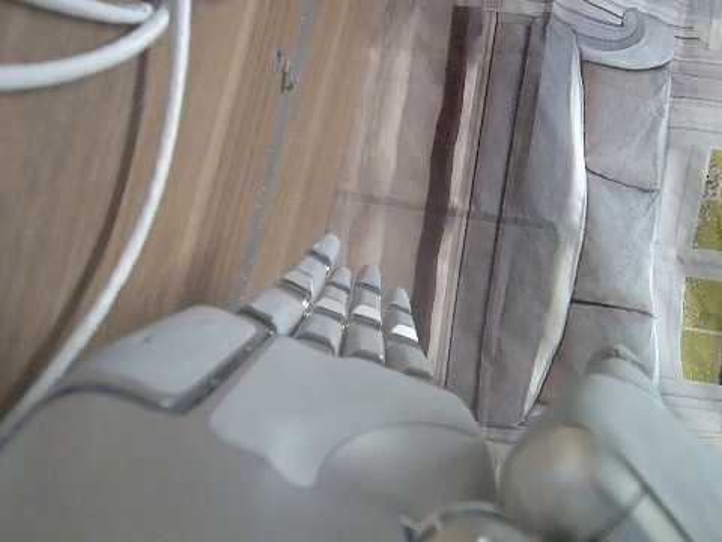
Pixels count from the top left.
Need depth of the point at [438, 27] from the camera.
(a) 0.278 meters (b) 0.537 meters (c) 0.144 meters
b
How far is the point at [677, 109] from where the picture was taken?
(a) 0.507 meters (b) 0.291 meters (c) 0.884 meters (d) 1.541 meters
a
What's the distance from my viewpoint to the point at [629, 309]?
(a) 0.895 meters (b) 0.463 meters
b
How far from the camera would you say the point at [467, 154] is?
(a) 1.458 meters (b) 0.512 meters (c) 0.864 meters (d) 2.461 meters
b
